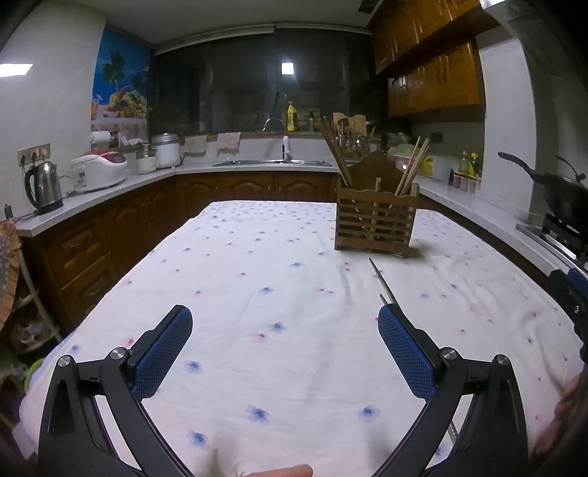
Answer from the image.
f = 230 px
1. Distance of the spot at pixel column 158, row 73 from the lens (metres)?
around 1.663 m
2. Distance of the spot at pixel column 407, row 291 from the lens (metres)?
around 0.283 m
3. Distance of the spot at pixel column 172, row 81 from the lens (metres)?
around 1.717 m
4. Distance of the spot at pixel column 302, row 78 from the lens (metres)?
around 1.702 m
